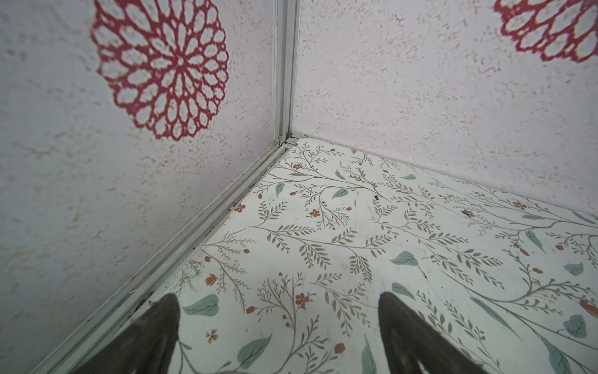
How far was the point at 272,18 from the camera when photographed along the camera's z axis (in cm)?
37.0

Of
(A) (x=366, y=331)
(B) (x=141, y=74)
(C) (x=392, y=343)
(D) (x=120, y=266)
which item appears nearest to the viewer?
(C) (x=392, y=343)

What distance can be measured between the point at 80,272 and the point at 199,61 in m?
0.26

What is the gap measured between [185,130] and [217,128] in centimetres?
5.9

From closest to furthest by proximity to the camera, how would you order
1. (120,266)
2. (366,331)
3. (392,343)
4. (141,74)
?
(392,343) < (366,331) < (141,74) < (120,266)

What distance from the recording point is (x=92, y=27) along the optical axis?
0.572 feet

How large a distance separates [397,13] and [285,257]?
14.96 inches

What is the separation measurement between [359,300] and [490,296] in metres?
0.14

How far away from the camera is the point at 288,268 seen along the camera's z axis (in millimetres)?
235

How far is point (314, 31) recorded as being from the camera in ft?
1.28

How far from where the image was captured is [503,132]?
335 millimetres

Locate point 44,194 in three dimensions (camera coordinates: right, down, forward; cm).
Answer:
(-20.2, 0.7, 17.5)

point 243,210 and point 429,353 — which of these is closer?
point 429,353

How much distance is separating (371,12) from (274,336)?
443 mm

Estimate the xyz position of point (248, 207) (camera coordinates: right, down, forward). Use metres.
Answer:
(-0.053, 0.030, 0.303)

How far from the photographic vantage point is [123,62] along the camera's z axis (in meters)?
0.20

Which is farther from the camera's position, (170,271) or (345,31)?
(345,31)

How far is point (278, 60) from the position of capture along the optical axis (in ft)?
1.37

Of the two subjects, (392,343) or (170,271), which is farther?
(170,271)

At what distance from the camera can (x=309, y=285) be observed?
221mm

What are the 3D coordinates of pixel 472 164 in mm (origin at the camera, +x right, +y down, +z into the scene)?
(338, -36, 374)

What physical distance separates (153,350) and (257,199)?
0.24 meters

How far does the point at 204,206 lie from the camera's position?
353 millimetres
